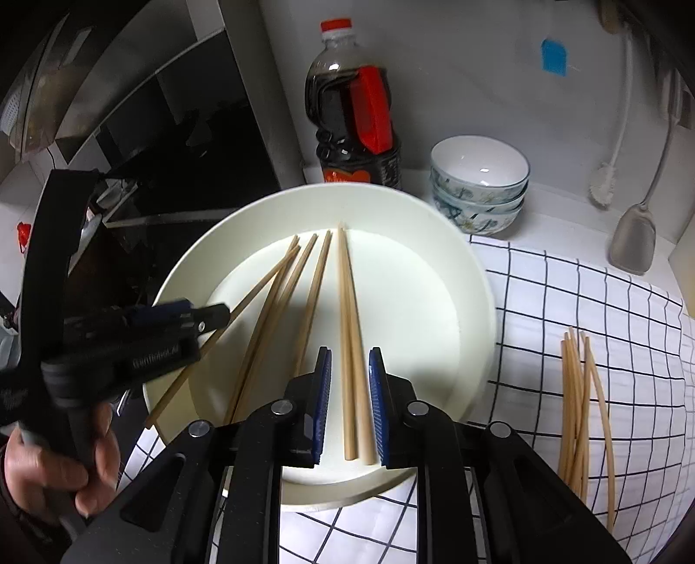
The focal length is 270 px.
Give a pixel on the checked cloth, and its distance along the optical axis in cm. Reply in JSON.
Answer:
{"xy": [564, 295], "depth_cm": 22.4}

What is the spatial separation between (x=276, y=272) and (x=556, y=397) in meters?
0.31

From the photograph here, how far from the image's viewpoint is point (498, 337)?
22.4 cm

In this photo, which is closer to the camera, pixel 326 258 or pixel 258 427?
pixel 258 427

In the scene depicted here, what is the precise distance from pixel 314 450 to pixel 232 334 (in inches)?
8.20

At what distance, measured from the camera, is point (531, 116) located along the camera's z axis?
22.1 cm

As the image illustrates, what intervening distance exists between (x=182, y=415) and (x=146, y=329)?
118mm

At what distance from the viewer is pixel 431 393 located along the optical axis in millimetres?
187

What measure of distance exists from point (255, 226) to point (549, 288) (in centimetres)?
33.7

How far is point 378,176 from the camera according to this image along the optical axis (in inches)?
10.84

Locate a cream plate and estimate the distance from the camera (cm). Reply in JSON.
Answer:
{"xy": [473, 278], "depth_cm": 18.4}

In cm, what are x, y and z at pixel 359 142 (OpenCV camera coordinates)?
(1.2, -16.7, 25.6)

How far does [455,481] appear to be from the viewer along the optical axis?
0.05 meters

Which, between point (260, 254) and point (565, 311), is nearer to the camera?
point (565, 311)

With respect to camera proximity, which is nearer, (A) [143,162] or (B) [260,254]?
(B) [260,254]

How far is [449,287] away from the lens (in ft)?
0.75

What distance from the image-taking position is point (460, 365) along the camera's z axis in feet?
0.62

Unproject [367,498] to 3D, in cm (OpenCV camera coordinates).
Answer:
(0.9, 10.1, 10.5)

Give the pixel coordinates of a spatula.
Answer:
[631, 243]

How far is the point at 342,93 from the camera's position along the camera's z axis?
209 millimetres

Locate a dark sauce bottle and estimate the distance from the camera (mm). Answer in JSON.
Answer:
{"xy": [351, 117], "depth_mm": 235}
